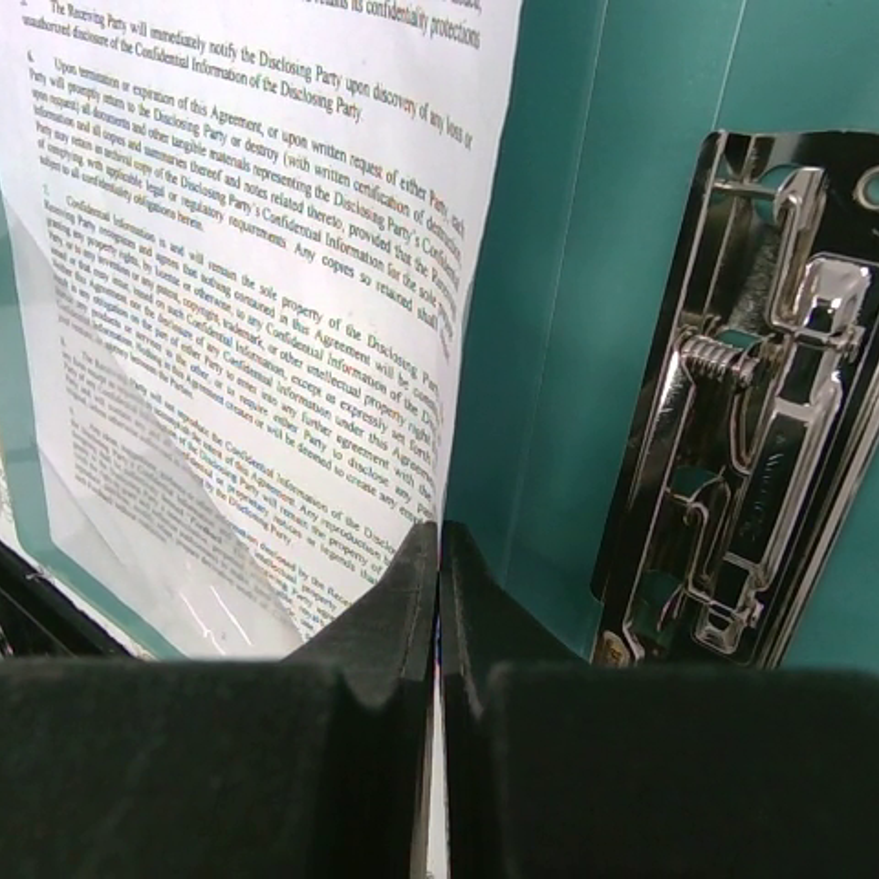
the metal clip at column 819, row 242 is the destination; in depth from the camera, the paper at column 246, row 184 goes closer
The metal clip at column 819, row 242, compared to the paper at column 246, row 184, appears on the right side in the image.
